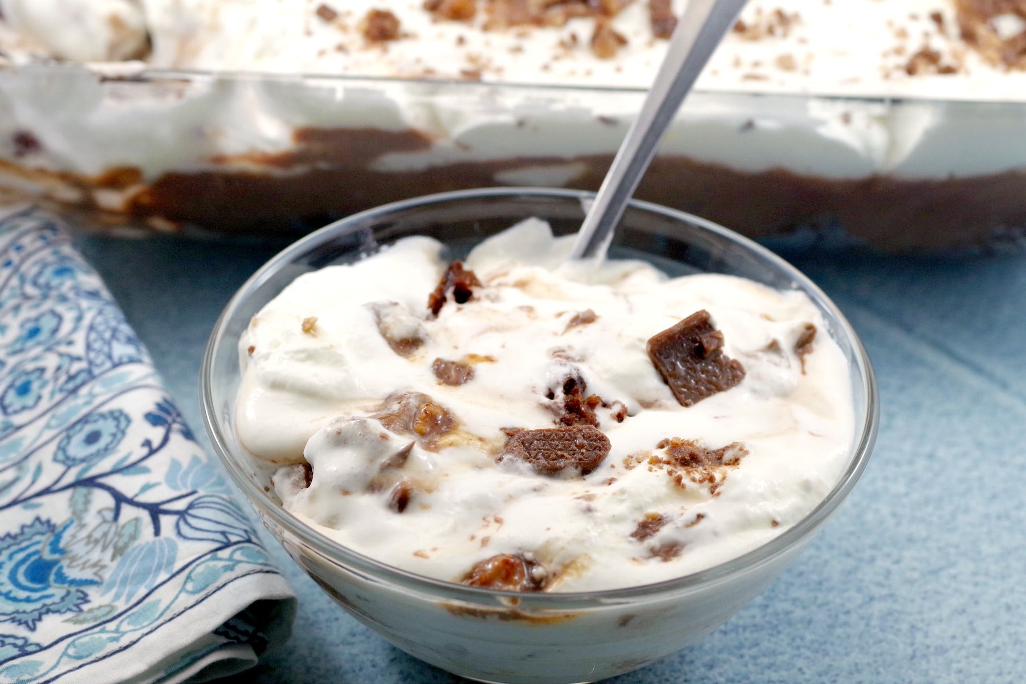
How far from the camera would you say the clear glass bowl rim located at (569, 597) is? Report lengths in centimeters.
24.3
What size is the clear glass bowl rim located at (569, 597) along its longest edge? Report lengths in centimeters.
12.1
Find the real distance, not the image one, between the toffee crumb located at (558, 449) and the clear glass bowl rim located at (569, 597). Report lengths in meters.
0.038
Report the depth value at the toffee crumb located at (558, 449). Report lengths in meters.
0.273
